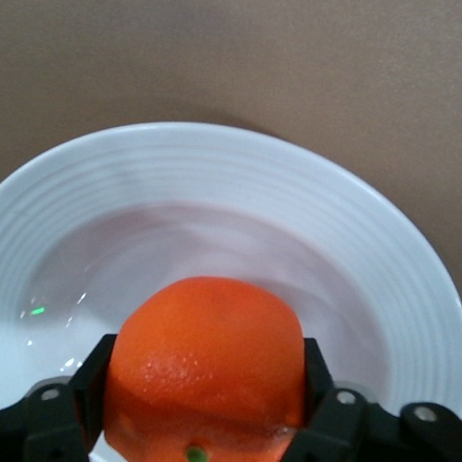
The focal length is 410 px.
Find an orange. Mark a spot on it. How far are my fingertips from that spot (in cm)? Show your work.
Where the fingertips would meet: pixel (209, 368), depth ≈ 16.4 cm
Orange: pixel (205, 361), depth ≈ 12.3 cm
Ahead = object depth - fingertip depth = 12.3 - 16.4 = -4.1 cm
Right of the fingertips ≈ 0.1 cm
Down from the fingertips ≈ -1.8 cm
Straight-line distance = √(ahead² + right² + down²) = √((-4.1)² + 0.1² + (-1.8)²) = 4.5 cm
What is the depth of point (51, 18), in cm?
15.2
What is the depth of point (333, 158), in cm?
15.9
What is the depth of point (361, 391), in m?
0.173
